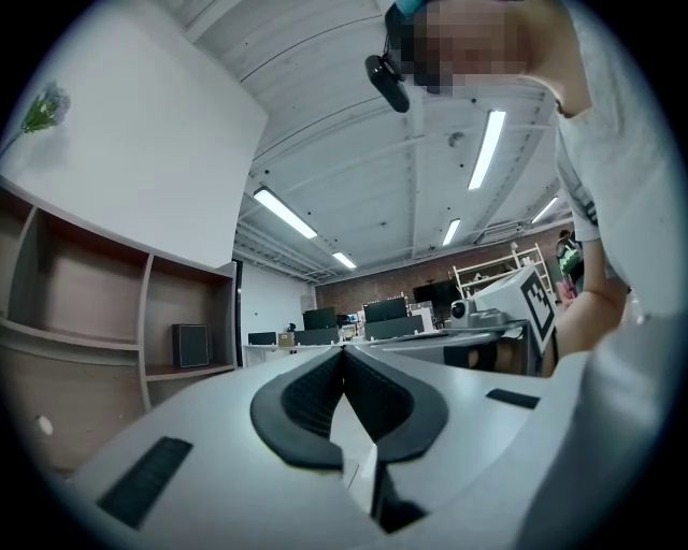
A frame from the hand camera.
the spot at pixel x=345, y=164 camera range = 164 centimetres
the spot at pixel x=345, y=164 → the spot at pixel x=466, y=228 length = 394 centimetres
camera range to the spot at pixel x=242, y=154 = 76 centimetres
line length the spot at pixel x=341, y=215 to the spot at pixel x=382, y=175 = 102 centimetres
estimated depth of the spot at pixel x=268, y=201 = 168 centimetres
